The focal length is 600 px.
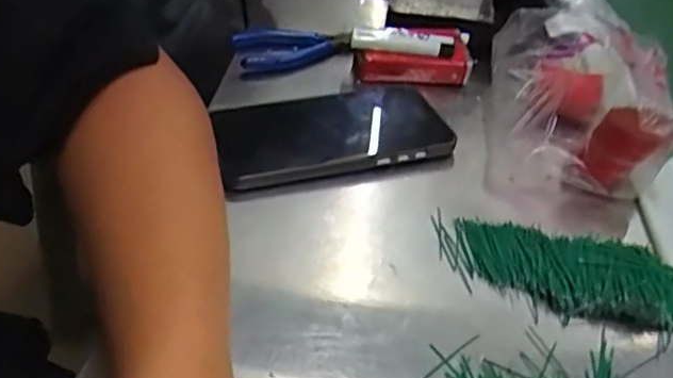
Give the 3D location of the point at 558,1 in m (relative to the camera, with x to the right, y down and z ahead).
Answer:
(0.187, -0.158, 0.529)

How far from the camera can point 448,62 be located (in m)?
0.490

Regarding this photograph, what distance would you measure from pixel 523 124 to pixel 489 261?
10.5 centimetres

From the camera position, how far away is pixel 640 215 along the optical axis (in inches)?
16.33

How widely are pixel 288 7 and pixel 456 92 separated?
30.6 cm

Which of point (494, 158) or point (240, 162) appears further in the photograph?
point (494, 158)

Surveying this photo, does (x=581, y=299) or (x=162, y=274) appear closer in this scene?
(x=162, y=274)

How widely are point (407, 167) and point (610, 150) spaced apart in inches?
5.12

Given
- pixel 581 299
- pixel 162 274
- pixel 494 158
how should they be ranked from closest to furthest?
pixel 162 274 < pixel 581 299 < pixel 494 158

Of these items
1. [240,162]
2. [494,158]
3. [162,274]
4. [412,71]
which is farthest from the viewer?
[412,71]

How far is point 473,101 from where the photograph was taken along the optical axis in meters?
0.486

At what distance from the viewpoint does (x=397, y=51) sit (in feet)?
1.595

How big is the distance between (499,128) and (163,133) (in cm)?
22.4

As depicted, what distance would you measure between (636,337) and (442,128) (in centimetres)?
17.9

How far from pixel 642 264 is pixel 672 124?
9.0 centimetres

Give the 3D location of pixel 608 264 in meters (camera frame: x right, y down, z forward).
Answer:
(0.151, 0.042, 0.345)

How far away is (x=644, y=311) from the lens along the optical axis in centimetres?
32.8

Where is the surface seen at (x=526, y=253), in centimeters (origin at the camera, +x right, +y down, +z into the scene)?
(11.0, 3.8, 35.6)

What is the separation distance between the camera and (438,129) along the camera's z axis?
43.2 cm

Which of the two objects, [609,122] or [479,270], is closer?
[479,270]

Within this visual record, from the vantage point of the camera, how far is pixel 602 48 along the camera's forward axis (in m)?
0.393

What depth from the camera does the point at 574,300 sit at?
329 millimetres

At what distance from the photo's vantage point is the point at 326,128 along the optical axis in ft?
1.381
